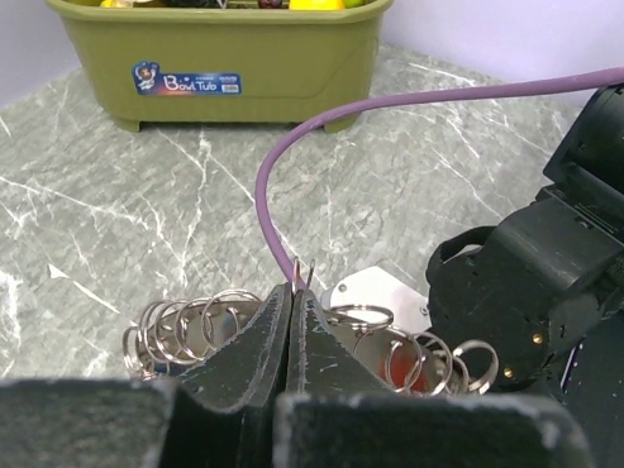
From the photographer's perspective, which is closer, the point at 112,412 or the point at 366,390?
the point at 112,412

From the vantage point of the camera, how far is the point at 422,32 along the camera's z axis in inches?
31.89

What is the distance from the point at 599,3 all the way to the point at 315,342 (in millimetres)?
744

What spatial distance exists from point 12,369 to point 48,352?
3.1 centimetres

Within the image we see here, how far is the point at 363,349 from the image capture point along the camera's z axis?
268mm

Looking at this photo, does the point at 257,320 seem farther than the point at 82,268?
No

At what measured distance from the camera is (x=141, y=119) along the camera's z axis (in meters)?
0.609

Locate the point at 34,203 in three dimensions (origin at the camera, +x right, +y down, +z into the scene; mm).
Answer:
(-307, -34, 548)

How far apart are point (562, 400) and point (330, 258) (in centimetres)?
24.2

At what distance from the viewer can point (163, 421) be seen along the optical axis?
0.035 metres

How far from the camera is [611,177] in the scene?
20.9 centimetres

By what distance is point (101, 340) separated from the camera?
0.438 m

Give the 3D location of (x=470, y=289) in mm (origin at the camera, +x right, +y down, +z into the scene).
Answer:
(66, 23, 204)

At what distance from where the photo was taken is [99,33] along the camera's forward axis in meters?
0.514

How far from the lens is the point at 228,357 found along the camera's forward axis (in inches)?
3.60

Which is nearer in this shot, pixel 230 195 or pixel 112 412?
pixel 112 412

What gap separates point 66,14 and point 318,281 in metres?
0.368
